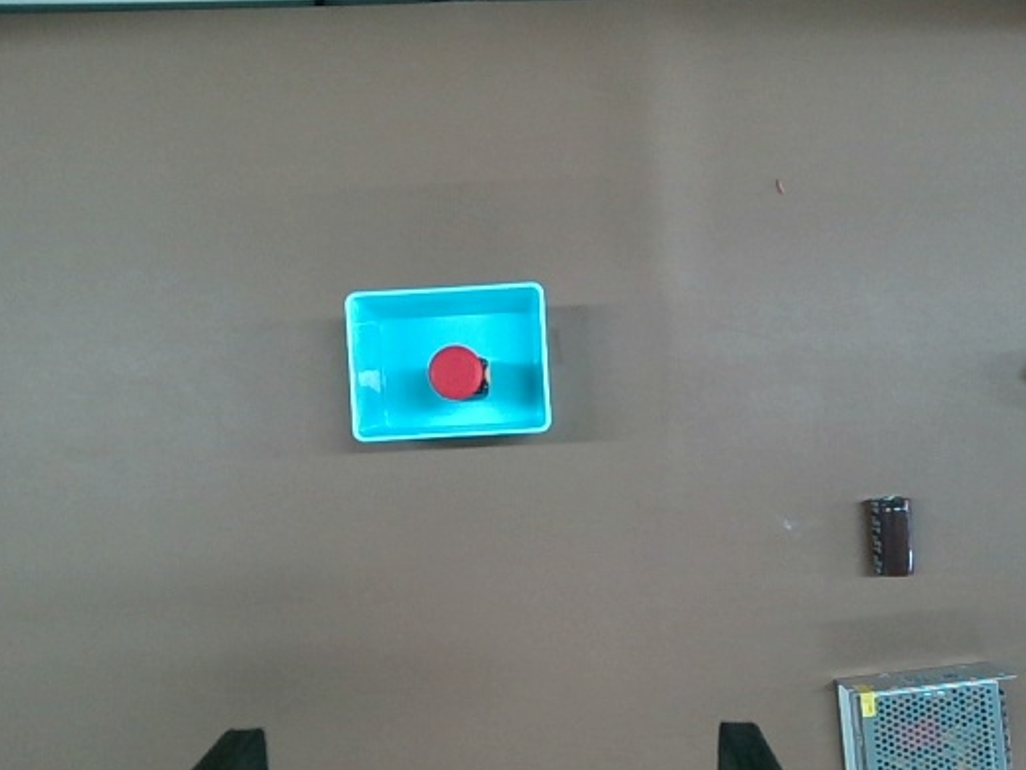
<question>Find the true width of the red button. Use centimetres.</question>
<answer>3.9</answer>
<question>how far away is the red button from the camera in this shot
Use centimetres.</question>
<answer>54.2</answer>
